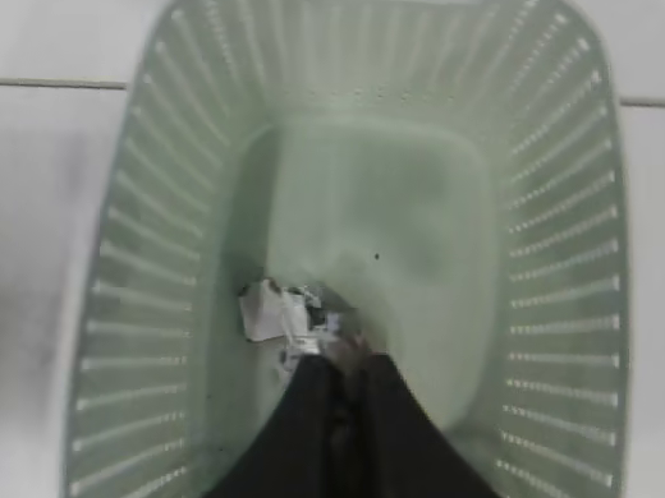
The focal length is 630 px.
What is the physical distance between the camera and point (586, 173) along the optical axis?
0.667 ft

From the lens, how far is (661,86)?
284 millimetres

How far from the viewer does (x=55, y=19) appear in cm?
29.7

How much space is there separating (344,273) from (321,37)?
3.86 inches

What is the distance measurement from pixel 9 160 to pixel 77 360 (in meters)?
0.144

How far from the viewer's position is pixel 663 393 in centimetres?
26.0

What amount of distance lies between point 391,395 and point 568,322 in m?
0.134

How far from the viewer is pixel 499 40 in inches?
8.73

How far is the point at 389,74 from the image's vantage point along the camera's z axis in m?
0.251

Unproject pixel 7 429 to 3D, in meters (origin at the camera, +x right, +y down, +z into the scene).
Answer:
(-0.132, 0.074, 0.262)

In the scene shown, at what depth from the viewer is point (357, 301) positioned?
269 mm

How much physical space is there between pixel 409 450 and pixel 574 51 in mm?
168

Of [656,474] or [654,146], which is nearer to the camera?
[656,474]

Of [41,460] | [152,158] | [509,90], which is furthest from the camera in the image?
[41,460]

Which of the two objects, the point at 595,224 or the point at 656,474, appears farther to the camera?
the point at 656,474

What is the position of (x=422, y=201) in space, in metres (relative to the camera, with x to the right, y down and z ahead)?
(0.040, -0.021, 0.277)

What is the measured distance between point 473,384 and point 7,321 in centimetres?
19.8

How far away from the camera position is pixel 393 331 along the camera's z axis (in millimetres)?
267

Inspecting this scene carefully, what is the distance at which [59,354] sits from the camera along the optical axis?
0.267 metres

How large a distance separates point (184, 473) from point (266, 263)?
3.52 inches

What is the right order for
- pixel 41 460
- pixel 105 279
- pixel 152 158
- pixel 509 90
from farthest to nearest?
pixel 41 460 > pixel 509 90 > pixel 152 158 > pixel 105 279

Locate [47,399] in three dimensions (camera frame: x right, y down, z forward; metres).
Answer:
(-0.117, 0.062, 0.264)

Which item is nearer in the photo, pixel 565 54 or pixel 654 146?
pixel 565 54
